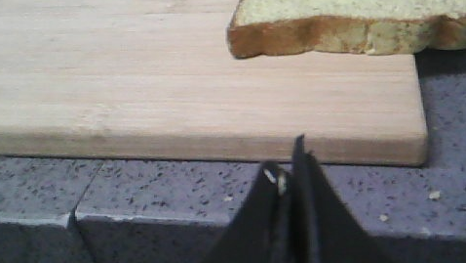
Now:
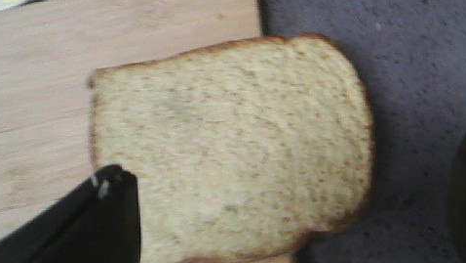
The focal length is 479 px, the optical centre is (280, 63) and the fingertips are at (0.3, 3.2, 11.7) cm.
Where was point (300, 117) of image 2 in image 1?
out of view
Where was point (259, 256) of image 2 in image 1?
[390, 20]
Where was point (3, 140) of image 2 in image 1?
out of view
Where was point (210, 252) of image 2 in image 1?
[343, 15]
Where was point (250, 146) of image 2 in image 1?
out of view
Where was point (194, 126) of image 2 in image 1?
out of view
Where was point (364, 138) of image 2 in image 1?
out of view
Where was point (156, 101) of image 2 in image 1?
out of view
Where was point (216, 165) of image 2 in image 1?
out of view
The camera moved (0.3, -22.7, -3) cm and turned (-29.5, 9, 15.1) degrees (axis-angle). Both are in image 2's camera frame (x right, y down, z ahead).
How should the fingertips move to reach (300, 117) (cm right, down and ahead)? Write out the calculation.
In image 1: out of view, so can't triangulate
Depth by eye ≈ 25.2 cm
Right of the camera = (x − centre x) × depth / focal length = (300 − 280) × 25.2 / 479 = 1.1 cm
Down from the camera = (y − centre y) × depth / focal length = (117 − 63) × 25.2 / 479 = 2.8 cm
From the fingertips = (right, down, depth) − fingertips = (1.1, 2.8, 25.2) − (0.3, 3.2, 11.7) = (0.8, -0.4, 13.5) cm
Would closing now pinch that exact spot? no
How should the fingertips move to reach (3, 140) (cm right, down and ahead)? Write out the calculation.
In image 1: out of view, so can't triangulate
Depth by eye ≈ 28.0 cm
Right of the camera ≈ -16.0 cm
Down from the camera ≈ 4.4 cm
From the fingertips = (right, down, depth) − fingertips = (-16.0, 4.4, 28.0) − (0.3, 3.2, 11.7) = (-16.3, 1.2, 16.3) cm
Would closing now pinch that exact spot? no
